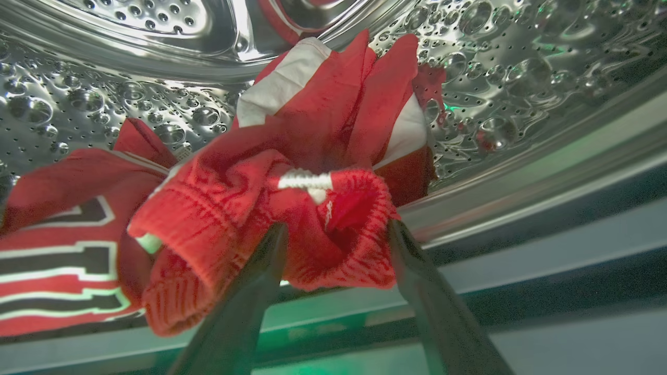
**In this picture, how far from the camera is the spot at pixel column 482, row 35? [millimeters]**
237 millimeters

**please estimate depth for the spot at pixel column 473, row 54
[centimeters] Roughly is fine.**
24 centimeters

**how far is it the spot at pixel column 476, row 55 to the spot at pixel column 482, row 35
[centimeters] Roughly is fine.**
2 centimeters

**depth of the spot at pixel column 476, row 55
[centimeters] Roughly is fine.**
24 centimeters

